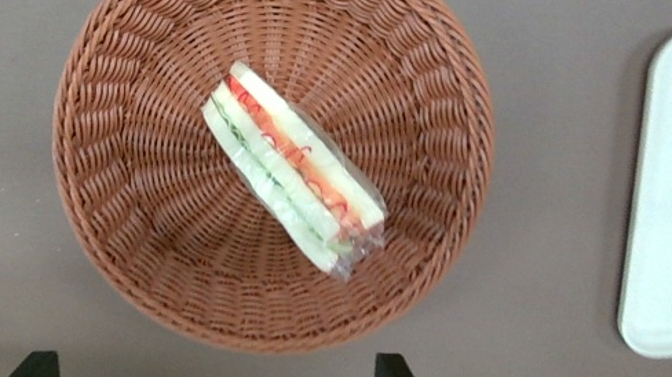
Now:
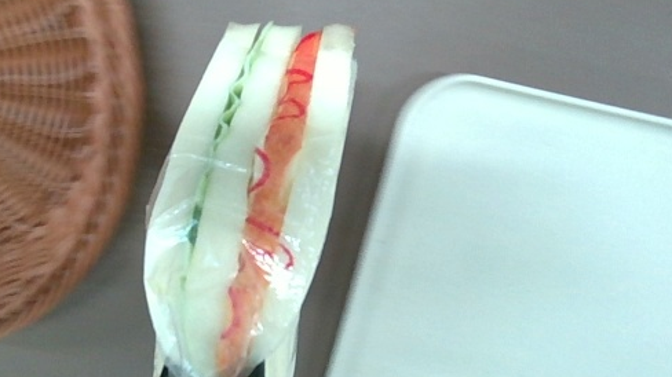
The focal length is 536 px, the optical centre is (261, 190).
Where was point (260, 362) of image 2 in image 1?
moved
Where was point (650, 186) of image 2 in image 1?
out of view
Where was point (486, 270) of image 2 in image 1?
out of view
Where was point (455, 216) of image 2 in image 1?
out of view
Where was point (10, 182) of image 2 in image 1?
hidden
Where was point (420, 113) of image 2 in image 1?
[663, 61]
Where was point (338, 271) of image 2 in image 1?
[615, 198]
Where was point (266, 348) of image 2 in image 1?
moved
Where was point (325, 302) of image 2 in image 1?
[609, 224]
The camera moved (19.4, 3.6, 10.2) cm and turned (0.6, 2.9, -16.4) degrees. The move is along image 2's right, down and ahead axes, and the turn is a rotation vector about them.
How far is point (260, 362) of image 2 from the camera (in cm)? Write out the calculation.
Same point in image 1: it moved, so can't triangulate
Estimated depth ~ 13.3 cm
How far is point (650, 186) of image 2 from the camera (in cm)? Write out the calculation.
Same point in image 1: out of view, so can't triangulate
Estimated depth ~ 29.6 cm
